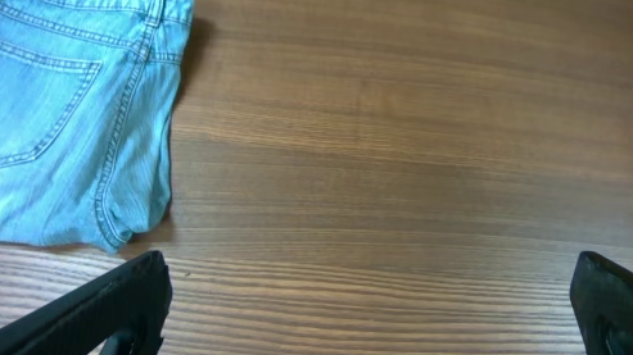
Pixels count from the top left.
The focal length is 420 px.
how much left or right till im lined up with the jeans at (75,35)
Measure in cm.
Roughly 29.7cm to the left.

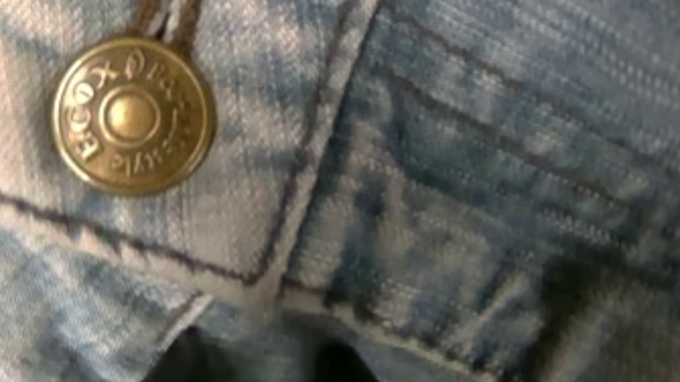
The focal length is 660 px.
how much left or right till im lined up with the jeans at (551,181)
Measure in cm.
Roughly 4.1cm to the right.

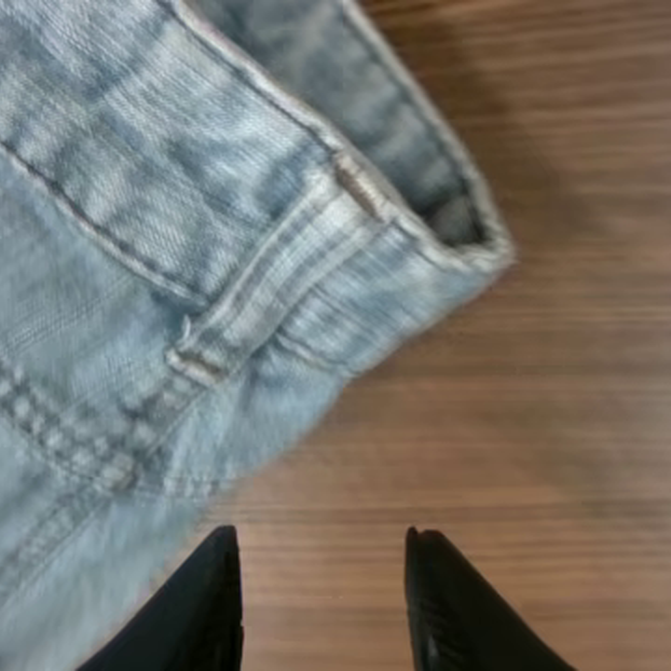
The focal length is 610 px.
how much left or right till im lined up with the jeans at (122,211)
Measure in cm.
Roughly 5.3cm to the left.

